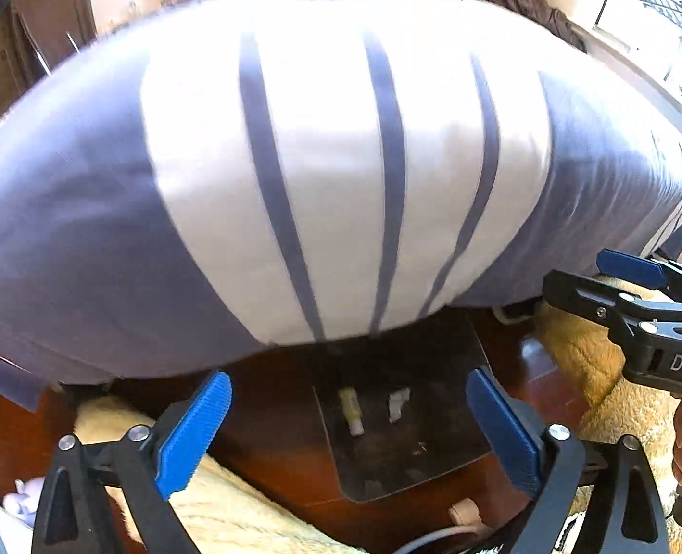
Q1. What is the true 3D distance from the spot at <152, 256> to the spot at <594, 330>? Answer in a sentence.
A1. In the real scene, the spot at <152, 256> and the spot at <594, 330> are separated by 19.7in, point to point.

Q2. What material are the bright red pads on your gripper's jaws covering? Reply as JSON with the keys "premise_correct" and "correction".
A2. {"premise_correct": false, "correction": "The pads on the gripper's jaws are blue, not red."}

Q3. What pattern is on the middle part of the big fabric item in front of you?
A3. It has dark blue-grey stripes running down a white background.

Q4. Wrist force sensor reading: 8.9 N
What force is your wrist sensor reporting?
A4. My wrist force sensor is reporting 8.9 N.

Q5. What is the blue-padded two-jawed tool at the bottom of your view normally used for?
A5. Gripping and picking up objects

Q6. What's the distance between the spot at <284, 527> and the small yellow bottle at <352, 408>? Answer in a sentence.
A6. Taking depth into account, the spot at <284, 527> and the small yellow bottle at <352, 408> are 9.8in apart.

